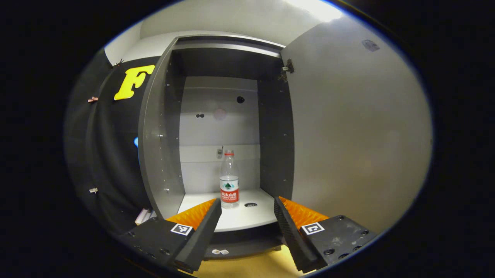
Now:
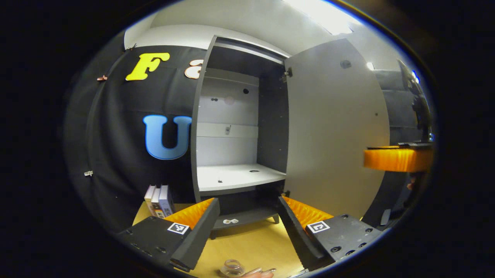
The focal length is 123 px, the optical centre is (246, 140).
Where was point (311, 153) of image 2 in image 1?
[324, 199]
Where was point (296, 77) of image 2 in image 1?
[297, 72]
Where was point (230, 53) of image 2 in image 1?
[203, 54]
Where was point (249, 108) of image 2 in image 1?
[246, 121]
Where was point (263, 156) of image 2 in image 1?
[266, 181]
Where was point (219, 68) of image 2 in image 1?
[204, 75]
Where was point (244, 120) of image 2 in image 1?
[241, 137]
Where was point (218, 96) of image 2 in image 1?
[205, 110]
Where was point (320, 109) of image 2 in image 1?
[345, 127]
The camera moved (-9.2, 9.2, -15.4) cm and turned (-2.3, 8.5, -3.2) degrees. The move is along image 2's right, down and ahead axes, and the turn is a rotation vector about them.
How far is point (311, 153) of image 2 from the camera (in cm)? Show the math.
Same point in image 1: (324, 199)
Lens distortion: too large to triangulate
Depth by eye ~ 37.6 cm
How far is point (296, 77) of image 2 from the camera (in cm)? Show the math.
Same point in image 1: (297, 72)
Lens distortion: too large to triangulate
Depth by eye ~ 41.6 cm
